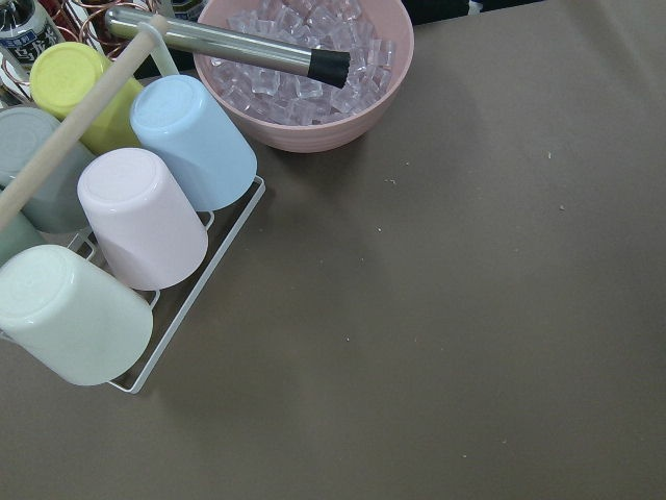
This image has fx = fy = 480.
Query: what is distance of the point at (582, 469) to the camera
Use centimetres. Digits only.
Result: 38.9
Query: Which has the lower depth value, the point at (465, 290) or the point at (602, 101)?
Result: point at (465, 290)
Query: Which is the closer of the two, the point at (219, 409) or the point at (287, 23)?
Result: point at (219, 409)
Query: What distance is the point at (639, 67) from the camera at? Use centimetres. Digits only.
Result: 53.6
